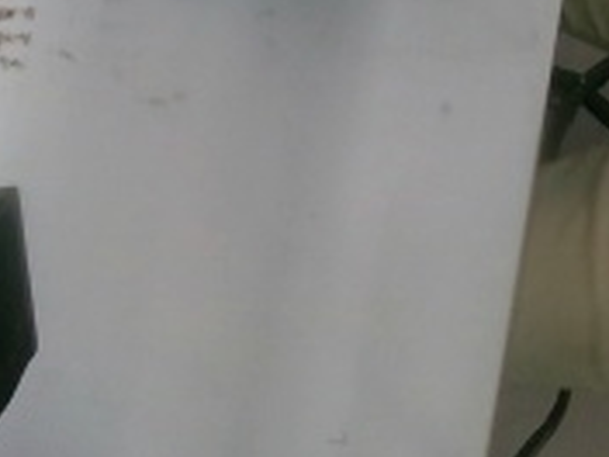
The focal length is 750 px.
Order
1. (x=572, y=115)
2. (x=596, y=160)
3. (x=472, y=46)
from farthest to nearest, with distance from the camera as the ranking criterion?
(x=572, y=115)
(x=596, y=160)
(x=472, y=46)

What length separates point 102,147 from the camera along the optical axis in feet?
1.057

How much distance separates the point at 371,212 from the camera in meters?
0.320

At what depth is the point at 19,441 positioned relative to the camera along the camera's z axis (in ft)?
1.078

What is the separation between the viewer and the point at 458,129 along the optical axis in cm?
31.7

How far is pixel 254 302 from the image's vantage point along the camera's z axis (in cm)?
32.3

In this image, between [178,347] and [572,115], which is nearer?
[178,347]

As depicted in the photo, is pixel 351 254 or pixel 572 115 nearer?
pixel 351 254

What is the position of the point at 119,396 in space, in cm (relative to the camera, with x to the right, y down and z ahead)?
(-8.0, 7.2, 32.7)

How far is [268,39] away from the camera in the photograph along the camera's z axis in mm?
318

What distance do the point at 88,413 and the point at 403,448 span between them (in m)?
0.135

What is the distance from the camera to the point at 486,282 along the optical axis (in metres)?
0.320

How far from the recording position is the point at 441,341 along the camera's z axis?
1.054ft

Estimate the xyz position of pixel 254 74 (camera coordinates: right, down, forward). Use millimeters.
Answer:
(-22, -66, 319)

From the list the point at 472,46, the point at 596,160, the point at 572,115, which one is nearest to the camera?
the point at 472,46

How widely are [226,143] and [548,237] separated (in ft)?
0.753

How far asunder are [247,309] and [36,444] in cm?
11.0

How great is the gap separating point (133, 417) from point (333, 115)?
0.155 m

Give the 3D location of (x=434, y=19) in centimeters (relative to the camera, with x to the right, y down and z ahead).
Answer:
(5.5, -8.9, 31.6)

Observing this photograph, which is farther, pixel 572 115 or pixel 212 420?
pixel 572 115

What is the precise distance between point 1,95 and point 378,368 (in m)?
0.202

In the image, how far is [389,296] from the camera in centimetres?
32.1

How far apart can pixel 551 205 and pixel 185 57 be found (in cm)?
25.7
